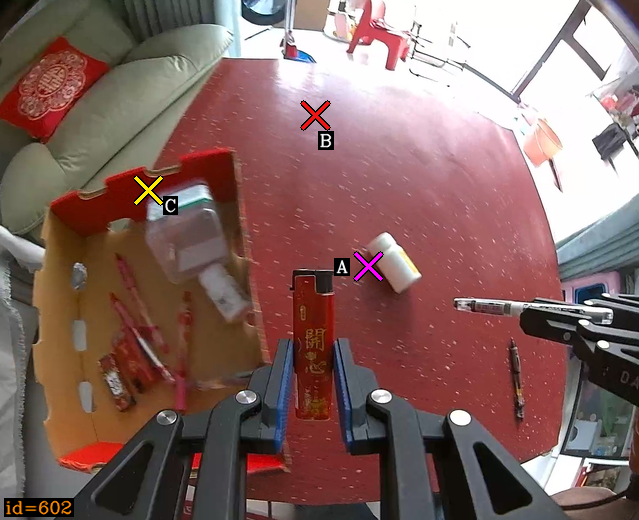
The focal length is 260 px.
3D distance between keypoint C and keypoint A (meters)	0.261
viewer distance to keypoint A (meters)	0.301
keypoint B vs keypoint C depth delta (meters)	0.155
